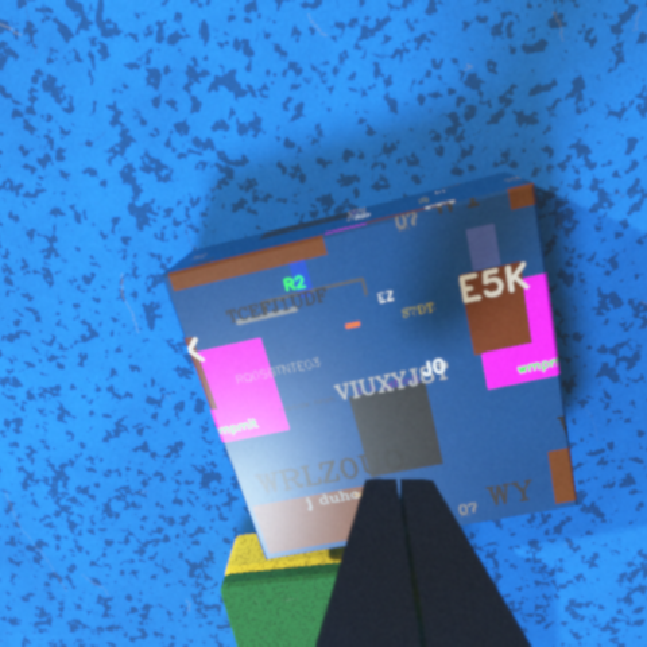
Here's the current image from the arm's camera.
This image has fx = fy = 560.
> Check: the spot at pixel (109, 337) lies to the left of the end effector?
Yes.
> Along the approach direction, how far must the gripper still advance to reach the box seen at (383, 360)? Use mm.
~31 mm.
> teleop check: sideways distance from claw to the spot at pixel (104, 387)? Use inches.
3.6 in left.
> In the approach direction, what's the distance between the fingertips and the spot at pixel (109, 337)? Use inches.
~2.5 in.
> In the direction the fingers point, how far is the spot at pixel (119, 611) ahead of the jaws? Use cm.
~6.4 cm.
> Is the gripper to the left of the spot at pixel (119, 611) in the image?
No.
